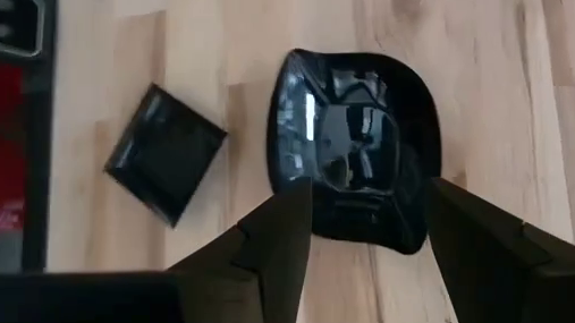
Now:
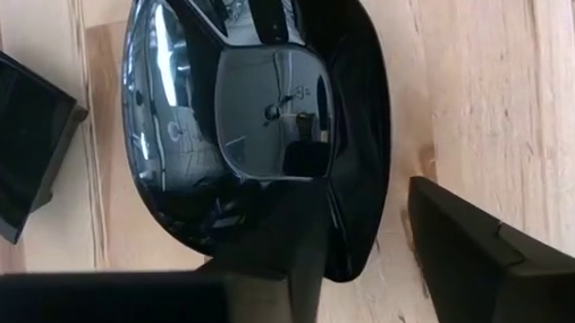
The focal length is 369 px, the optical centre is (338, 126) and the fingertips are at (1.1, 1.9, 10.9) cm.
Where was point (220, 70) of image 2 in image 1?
[325, 117]
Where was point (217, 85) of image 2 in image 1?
[323, 127]
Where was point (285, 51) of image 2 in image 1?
[369, 108]
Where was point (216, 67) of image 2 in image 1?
[323, 115]
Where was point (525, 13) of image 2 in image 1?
[525, 91]
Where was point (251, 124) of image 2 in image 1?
[341, 153]
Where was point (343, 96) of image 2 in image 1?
[409, 141]
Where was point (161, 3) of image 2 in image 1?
[296, 76]
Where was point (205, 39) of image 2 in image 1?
[319, 98]
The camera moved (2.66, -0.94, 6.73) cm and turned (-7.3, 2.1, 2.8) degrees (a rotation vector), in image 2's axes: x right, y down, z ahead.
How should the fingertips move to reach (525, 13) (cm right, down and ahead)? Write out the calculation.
In image 1: (525, 91)
Lens distortion: small
Corrected for the turn = (525, 91) rotated by (7.3, -2.1, -2.8) degrees = (509, 35)
Parallax in y = 35 − 13 = 22 px
Pixels from centre = 35 − 126 = -91 px
Depth = (focal length × move down − pixels from centre × move ahead) ÷ parallax = (369 × (-0.94) − (-91) × 6.73) ÷ 22 = (-346.86 − (-612.43)) ÷ 22 = 265.57 ÷ 22 = 12.1 cm
Right of the camera = (x − centre x) × depth ÷ focal length = (525 − 338) × 12.1 ÷ 369 = 6.1 cm
Down from the camera = (y − centre y) × depth ÷ focal length = (13 − 126) × 12.1 ÷ 369 = -3.7 cm
Offset = (right, down, depth) − fingertips = (6.1, -3.7, 12.1) − (1.1, 1.9, 10.9) = (5.0, -5.6, 1.2) cm
Between the fingers? no
